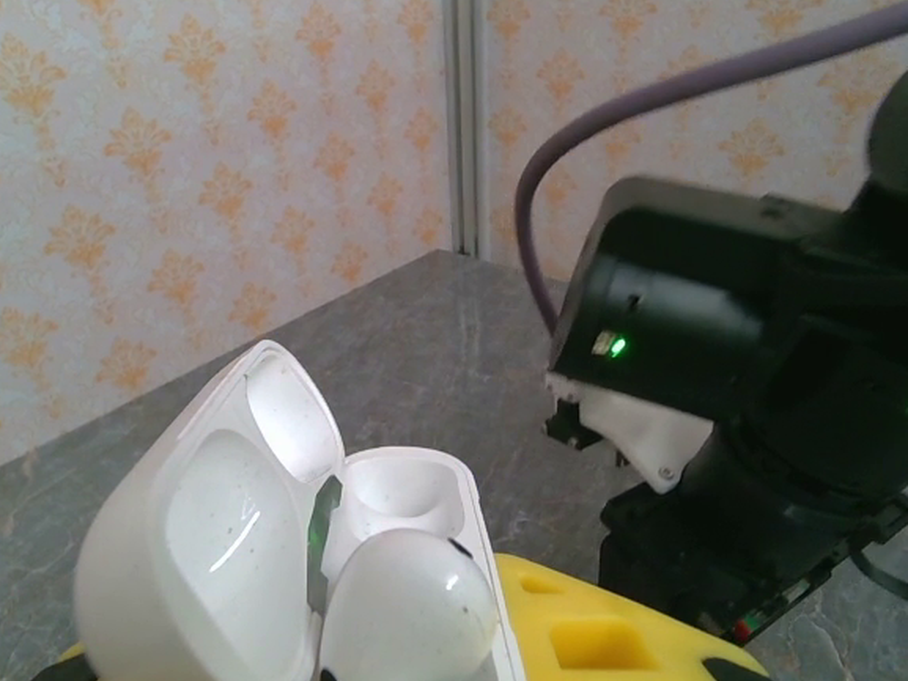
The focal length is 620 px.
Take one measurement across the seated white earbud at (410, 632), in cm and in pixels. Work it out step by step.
Real span ≈ 1.7 cm
Endpoints: (323, 632), (494, 632)
Span in the image = 494 − 323 = 171 px
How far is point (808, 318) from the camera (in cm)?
17.1
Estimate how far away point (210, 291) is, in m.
0.619
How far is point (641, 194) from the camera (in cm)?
18.3
